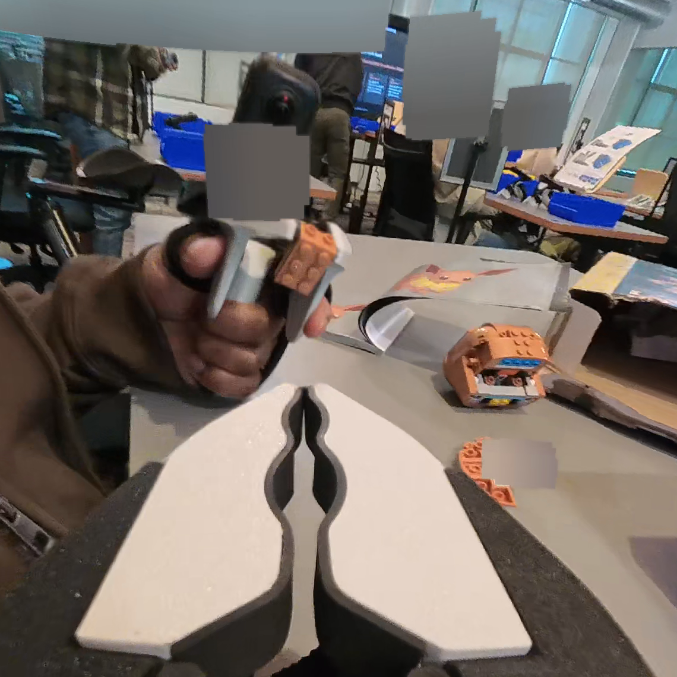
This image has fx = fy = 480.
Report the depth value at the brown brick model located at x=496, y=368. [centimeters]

approx. 36.3 centimeters

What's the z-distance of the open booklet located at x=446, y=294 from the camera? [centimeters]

approx. 41.5 centimeters

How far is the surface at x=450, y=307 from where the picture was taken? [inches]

approx. 24.0 inches

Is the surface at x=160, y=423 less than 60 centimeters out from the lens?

yes

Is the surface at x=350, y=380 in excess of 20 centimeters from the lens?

yes

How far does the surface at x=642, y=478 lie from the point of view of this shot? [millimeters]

approx. 333 millimeters

